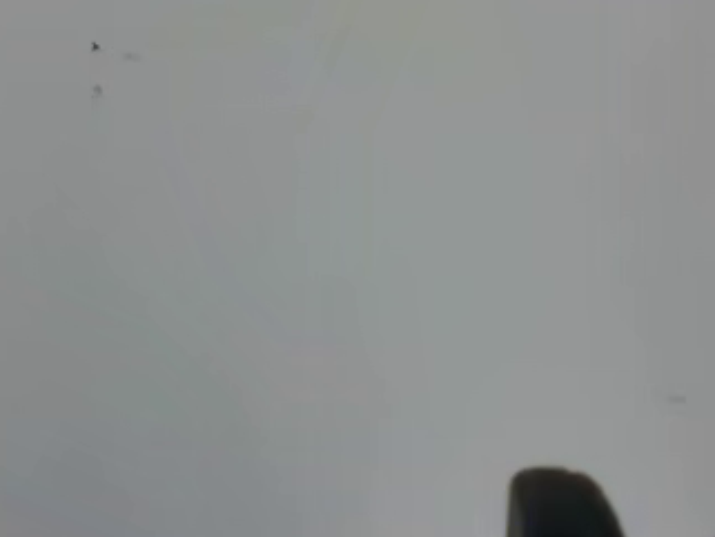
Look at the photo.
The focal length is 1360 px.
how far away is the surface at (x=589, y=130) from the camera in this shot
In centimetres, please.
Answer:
55.5 centimetres
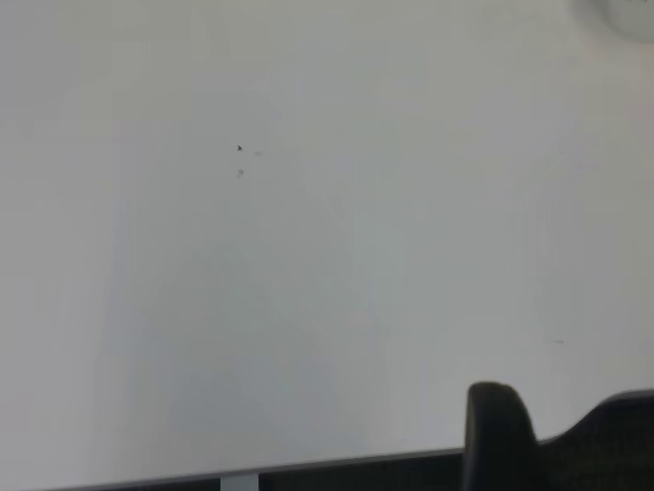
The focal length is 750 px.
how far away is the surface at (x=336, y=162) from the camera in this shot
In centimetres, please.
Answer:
56.6 centimetres
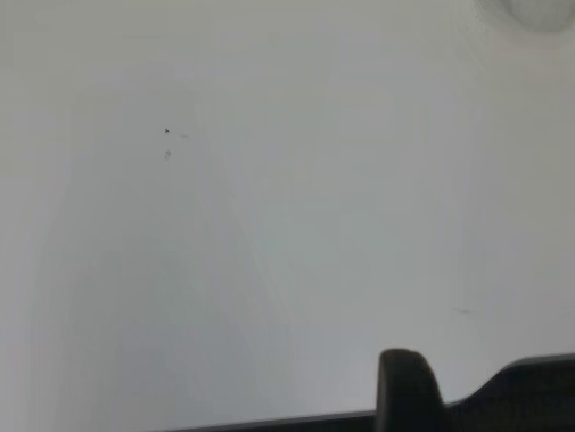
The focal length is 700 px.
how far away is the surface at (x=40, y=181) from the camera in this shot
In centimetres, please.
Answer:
54.8 centimetres
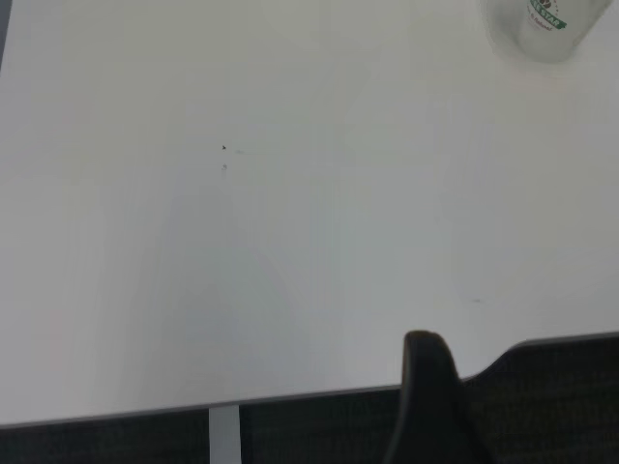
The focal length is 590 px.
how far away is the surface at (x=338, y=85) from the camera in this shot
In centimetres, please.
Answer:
60.0 centimetres
